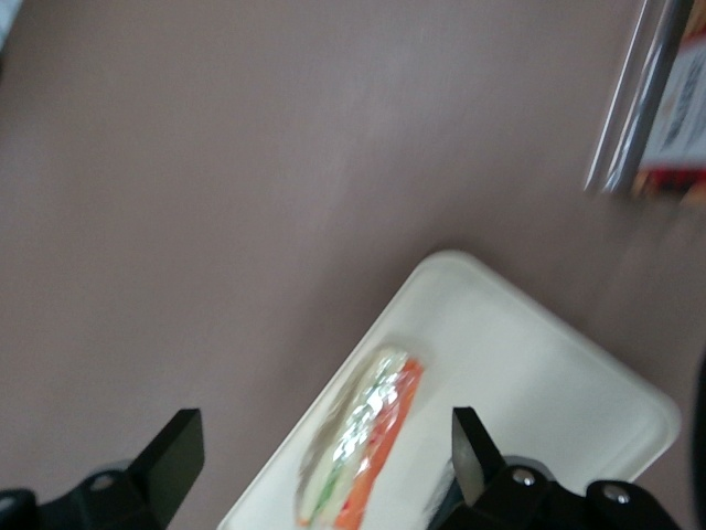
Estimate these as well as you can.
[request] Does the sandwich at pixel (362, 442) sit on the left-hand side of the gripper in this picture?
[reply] no
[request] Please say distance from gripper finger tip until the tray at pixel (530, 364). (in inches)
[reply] 10.3 inches
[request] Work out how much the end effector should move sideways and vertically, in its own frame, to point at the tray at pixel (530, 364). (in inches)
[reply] 6.1 inches right and 2.3 inches down
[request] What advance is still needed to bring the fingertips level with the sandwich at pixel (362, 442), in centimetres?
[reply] 17.2 centimetres
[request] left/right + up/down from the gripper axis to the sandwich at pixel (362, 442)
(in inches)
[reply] 0.5 inches right and 4.4 inches down
